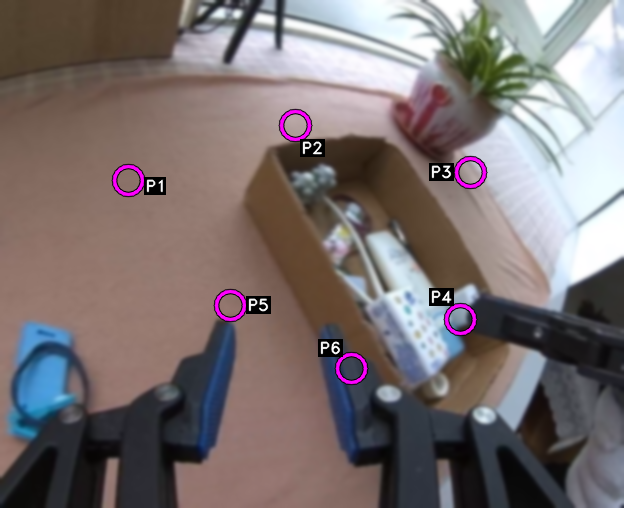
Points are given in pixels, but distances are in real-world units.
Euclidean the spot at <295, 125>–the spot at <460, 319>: 11.4 inches
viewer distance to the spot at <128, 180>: 9.3 inches
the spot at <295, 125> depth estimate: 15.0 inches
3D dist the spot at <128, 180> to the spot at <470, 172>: 24.0 inches
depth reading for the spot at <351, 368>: 3.6 inches
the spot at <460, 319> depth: 11.5 inches
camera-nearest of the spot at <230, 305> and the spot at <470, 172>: the spot at <230, 305>
